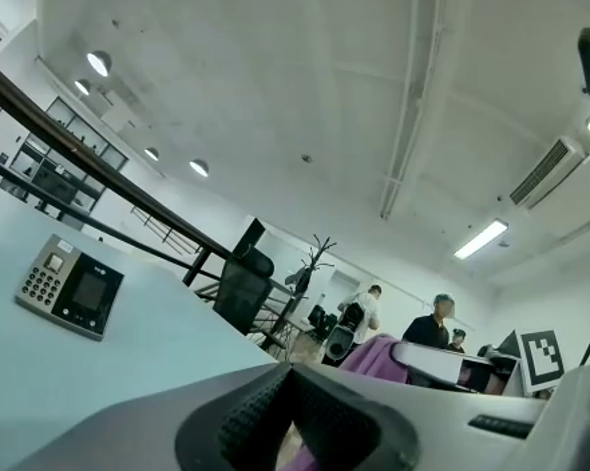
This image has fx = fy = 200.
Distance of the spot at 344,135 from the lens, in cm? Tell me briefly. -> The spot at 344,135 appears at a camera distance of 320.0 cm.
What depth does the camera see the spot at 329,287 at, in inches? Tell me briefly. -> In this image, the depth of the spot at 329,287 is roughly 207.6 in.
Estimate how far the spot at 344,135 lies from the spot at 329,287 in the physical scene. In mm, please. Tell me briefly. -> The spot at 329,287 and the spot at 344,135 are 3696 mm apart.
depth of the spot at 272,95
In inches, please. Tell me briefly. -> The spot at 272,95 has a depth from the camera of 122.8 in.
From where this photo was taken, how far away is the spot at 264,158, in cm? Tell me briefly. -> The camera sees the spot at 264,158 at a depth of 475.2 cm.
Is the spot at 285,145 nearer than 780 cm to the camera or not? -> yes
